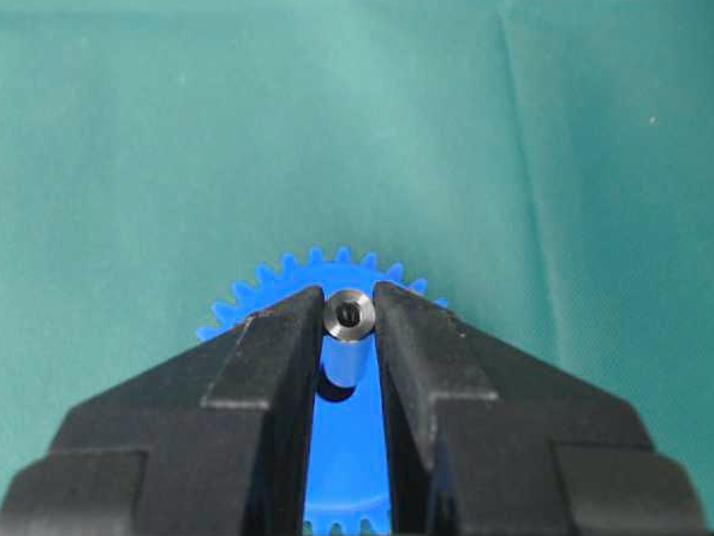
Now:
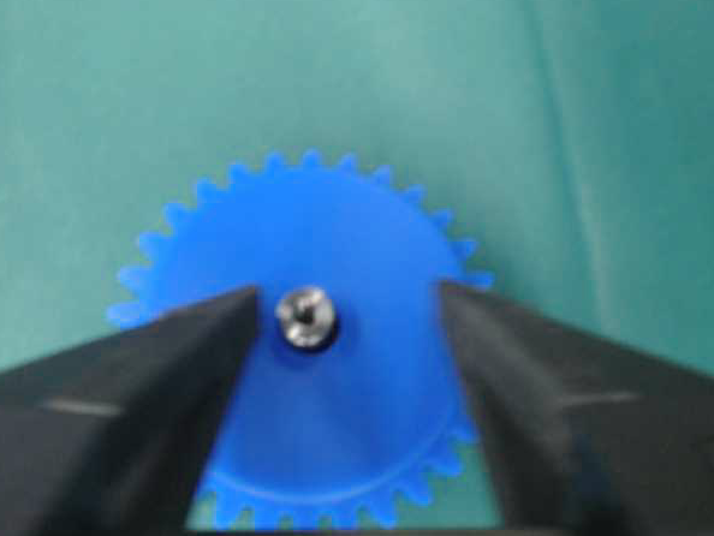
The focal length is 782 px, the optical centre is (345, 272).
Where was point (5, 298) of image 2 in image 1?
[103, 342]
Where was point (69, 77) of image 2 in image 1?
[157, 172]
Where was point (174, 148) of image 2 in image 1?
[237, 231]
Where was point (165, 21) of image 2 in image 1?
[233, 131]
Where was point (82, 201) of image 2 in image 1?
[165, 269]
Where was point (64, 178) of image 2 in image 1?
[151, 251]
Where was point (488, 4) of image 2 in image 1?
[484, 126]
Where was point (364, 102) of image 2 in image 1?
[385, 200]
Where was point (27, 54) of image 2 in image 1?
[125, 153]
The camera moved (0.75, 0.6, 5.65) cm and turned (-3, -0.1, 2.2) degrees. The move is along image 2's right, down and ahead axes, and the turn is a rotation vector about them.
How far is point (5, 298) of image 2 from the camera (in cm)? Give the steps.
In image 1: (103, 342)
Lens distortion: small
Without the rotation = (103, 342) rotated by (3, 0.1, -2.2) degrees = (107, 310)
Disparity in x = 107 - 5 = 102 px
Pixels from centre = 107 - 345 = -238 px
Depth = (focal length * move right - pixels from centre * move ahead) / disparity = (782 * 0.75 - (-238) * 5.65) / 102 = (586.5 - (-1344.7)) / 102 = 1931.2 / 102 = 18.9 cm
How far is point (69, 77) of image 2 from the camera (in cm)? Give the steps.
In image 1: (157, 172)
Lens distortion: small
Without the rotation = (157, 172) rotated by (3, 0.1, -2.2) degrees = (152, 137)
Disparity in x = 152 - 69 = 83 px
Pixels from centre = 152 - 345 = -193 px
Depth = (focal length * move right - pixels from centre * move ahead) / disparity = (782 * 0.75 - (-193) * 5.65) / 83 = (586.5 - (-1090.45)) / 83 = 1676.95 / 83 = 20.2 cm
